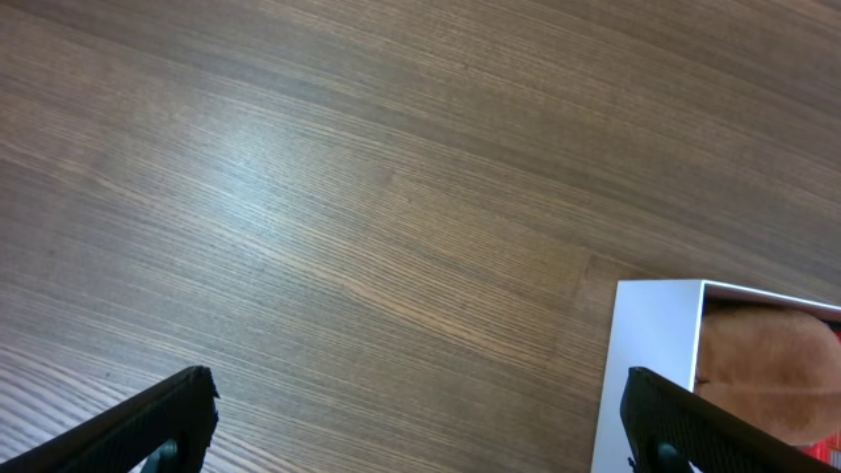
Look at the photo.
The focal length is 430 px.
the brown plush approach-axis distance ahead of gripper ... 12.1 cm.
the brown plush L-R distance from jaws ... Right by 20.5 cm.
